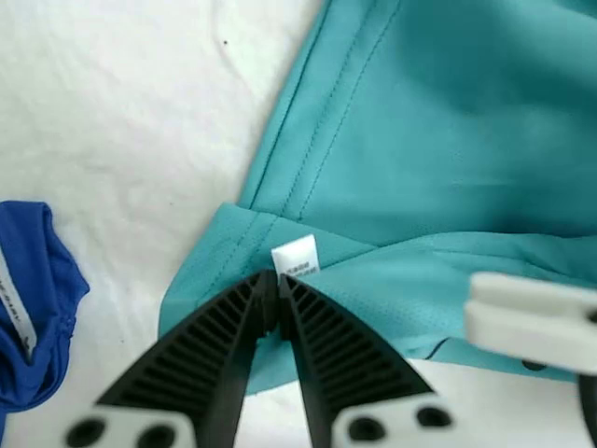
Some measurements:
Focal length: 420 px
Operator: Depth estimate for the small white label at pixel <296, 257>, please. No need to be exact. Answer in a sentence.
Robot: Along the camera's viewing axis, the small white label at pixel <296, 257> is 6 inches out.
Operator: Need depth of the blue shirt at pixel <37, 299> from the camera. No need to be exact. Answer in a sentence.
Robot: Seen from the camera, the blue shirt at pixel <37, 299> lies at a depth of 7 inches.
Operator: Quick one: is the small white label at pixel <296, 257> under 2 inches wide? Reply YES or NO.
Robot: YES
Operator: dist the small white label at pixel <296, 257> to the blue shirt at pixel <37, 299>? No need to be exact. Answer in a sentence.
Robot: The distance of the small white label at pixel <296, 257> from the blue shirt at pixel <37, 299> is about 4 inches.
